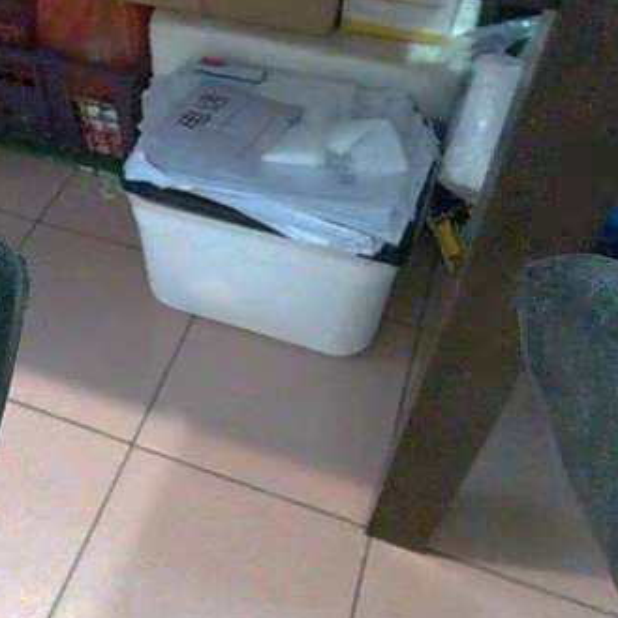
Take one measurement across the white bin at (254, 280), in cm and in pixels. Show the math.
Actual size ≈ 28.6 cm
Edge pixels: (144, 251), (380, 315)
Size in pixels = √((380 − 144)² + (315 − 251)²) = 245 px
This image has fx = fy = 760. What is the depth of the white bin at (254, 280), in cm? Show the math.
Depth = focal length × actual size ÷ size in pixels = 760 × 28.6 ÷ 245 = 88.7 cm
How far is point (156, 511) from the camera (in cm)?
81.9
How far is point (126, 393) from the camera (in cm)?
91.6
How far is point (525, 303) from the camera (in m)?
0.102
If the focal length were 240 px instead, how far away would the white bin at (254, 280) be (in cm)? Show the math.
Depth = focal length × actual size ÷ size in pixels = 240 × 28.6 ÷ 245 = 28.0 cm
